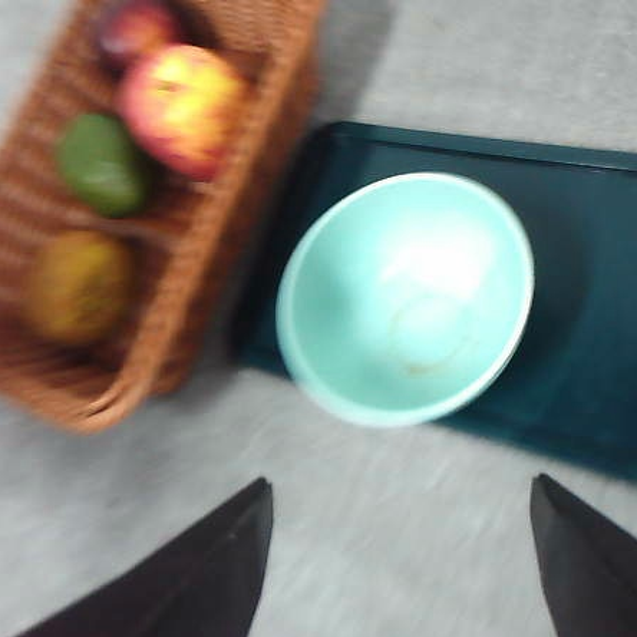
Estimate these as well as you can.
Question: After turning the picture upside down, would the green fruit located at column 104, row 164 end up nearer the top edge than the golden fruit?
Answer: no

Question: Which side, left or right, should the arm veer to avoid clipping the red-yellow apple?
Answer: right

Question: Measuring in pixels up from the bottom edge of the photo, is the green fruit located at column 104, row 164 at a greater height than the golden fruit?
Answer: yes

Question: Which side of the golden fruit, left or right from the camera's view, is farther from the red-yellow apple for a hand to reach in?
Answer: left

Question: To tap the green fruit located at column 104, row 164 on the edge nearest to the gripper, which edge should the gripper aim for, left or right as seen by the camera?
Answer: right

